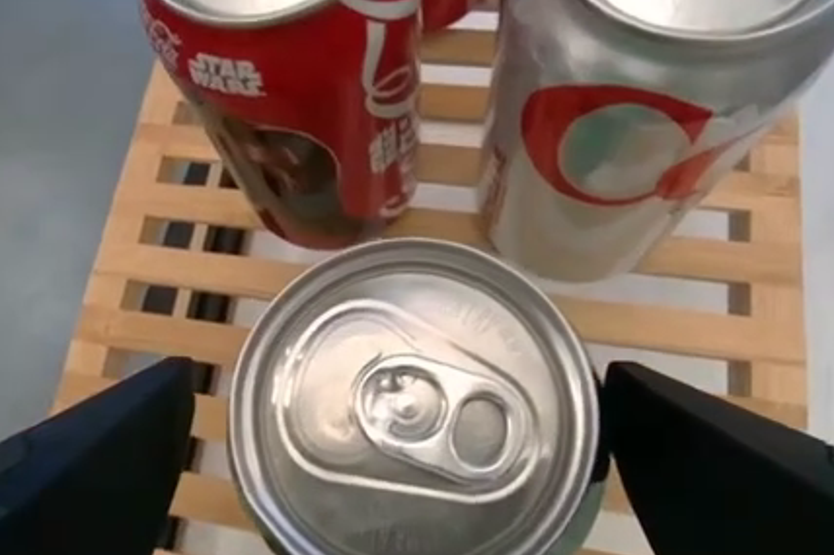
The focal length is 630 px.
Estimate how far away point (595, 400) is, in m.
0.093
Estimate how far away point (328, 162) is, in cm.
16.5
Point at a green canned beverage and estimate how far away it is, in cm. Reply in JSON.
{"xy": [421, 466], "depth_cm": 9.1}
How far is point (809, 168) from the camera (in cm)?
38.8
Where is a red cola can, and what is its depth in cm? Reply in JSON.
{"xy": [277, 4], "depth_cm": 12.4}
